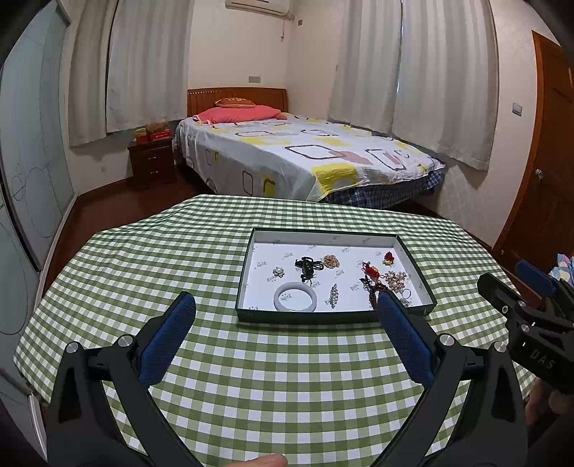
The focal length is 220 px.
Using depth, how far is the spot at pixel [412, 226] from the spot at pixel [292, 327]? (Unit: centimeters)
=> 51.0 centimeters
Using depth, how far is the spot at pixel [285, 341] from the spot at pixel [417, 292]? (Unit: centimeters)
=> 26.5 centimeters
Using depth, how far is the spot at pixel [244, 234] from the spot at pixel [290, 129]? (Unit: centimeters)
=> 124.3 centimeters
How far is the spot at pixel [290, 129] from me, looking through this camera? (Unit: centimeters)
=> 148.7 centimeters
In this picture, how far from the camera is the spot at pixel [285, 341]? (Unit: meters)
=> 0.285 meters
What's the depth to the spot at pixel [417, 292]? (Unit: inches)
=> 14.1 inches
